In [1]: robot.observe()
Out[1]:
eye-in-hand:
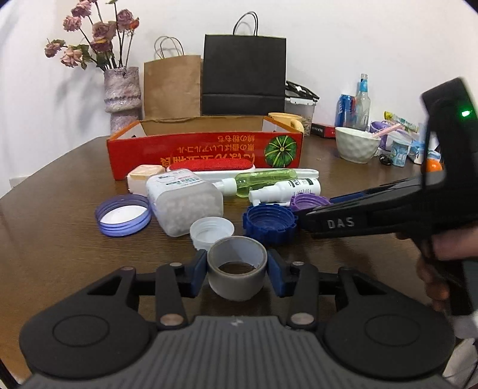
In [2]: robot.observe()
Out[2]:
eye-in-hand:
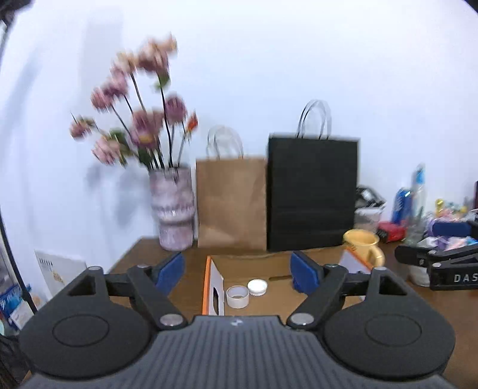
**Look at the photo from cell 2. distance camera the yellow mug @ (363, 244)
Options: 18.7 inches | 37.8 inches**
18.7 inches

